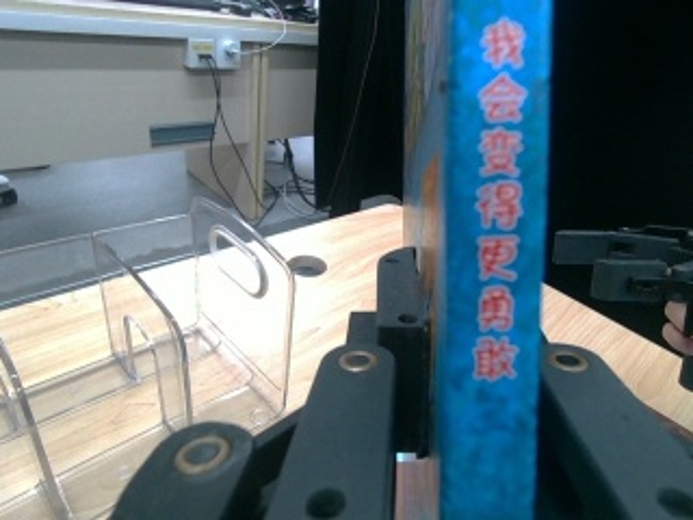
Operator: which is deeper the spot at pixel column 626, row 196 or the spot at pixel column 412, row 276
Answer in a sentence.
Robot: The more distant is the spot at pixel column 626, row 196.
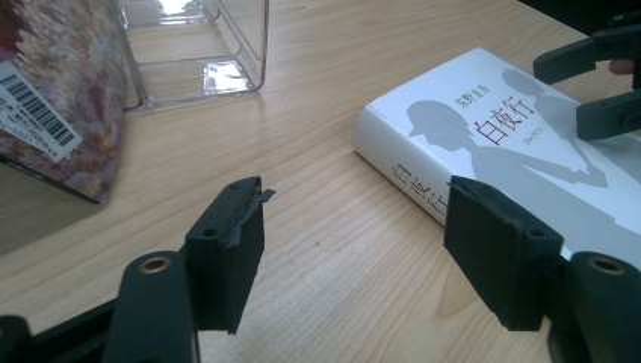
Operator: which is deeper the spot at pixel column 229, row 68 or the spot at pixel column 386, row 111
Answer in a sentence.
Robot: The more distant is the spot at pixel column 229, row 68.
